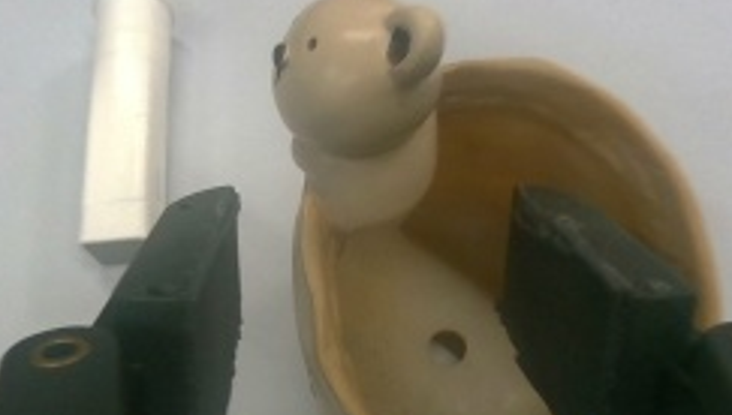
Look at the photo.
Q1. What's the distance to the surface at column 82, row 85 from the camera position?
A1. 8.6 in.

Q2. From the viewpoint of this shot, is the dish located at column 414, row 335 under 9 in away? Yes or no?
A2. Yes.

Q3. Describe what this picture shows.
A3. A gripper's two dark jaws are positioned around one side of a tan pot with an animal figure on its rim, with a long white object lying to the left on a pale surface.

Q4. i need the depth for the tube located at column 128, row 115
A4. 7.4 in.

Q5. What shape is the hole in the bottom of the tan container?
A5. The hole is round.

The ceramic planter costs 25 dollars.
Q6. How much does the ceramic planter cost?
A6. The ceramic planter costs 25 dollars.

